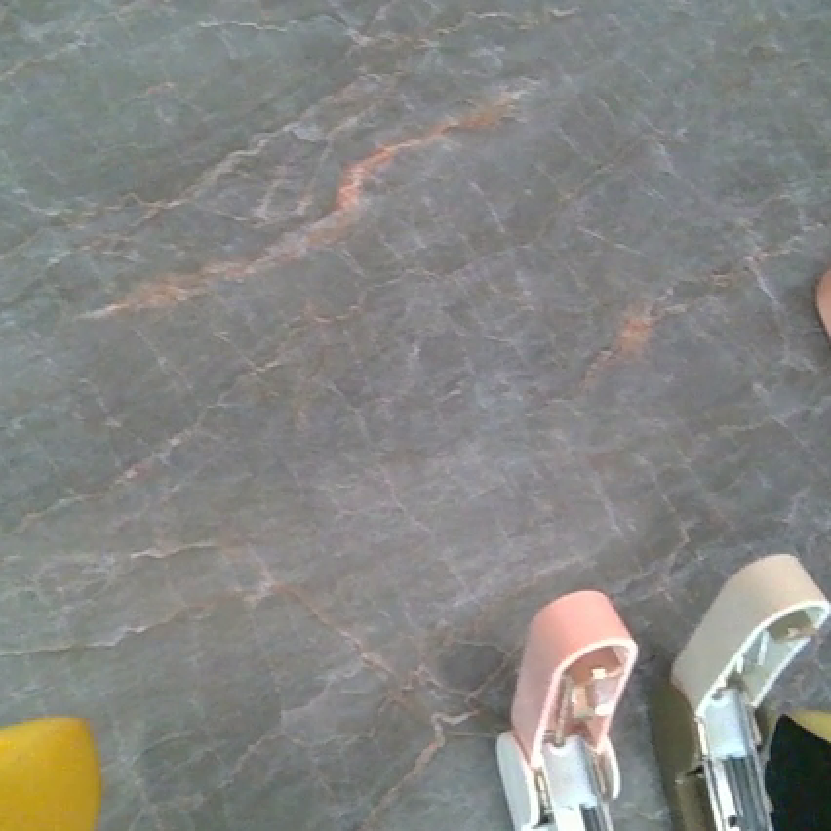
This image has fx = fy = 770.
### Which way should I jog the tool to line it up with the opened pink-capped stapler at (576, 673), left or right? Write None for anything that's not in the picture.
right

